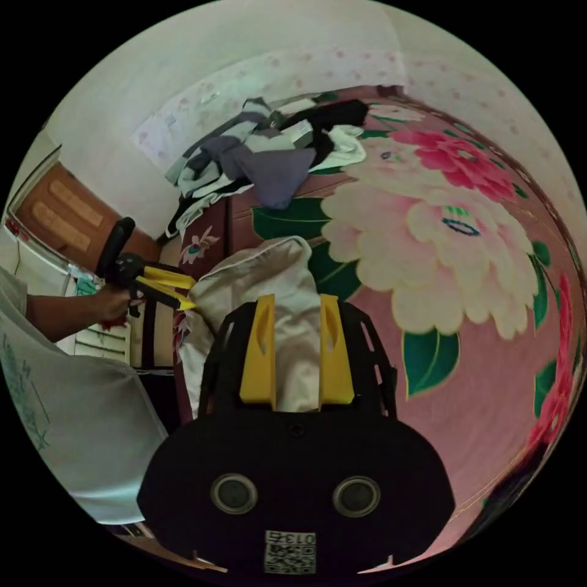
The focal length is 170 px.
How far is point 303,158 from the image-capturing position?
0.269 m

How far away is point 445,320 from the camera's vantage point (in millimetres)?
185

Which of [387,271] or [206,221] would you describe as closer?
[387,271]

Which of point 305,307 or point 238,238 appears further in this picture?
point 238,238

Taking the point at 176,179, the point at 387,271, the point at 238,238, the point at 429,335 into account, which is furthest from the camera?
the point at 176,179

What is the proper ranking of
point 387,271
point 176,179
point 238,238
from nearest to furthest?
point 387,271
point 238,238
point 176,179

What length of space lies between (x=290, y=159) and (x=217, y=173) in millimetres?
268

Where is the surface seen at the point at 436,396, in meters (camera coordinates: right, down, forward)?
(0.184, 0.127, 0.156)

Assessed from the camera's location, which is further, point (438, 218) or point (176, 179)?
point (176, 179)

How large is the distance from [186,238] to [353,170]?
18.49 inches

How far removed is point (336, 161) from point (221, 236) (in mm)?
339

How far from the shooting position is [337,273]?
0.249 meters

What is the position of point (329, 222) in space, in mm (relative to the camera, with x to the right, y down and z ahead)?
(61, -136, 287)

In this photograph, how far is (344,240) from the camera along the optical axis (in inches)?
10.50

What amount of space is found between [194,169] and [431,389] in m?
0.715

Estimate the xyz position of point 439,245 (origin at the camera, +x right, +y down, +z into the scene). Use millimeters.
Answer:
(247, -91, 223)

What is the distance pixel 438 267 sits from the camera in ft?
0.697

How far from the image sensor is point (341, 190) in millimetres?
313

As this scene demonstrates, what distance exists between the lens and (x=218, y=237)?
1.159 feet

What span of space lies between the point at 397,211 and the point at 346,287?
0.190 metres

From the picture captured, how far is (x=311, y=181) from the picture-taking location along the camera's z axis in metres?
0.344

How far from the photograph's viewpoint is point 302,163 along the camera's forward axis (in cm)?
27.2

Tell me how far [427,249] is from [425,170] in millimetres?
287
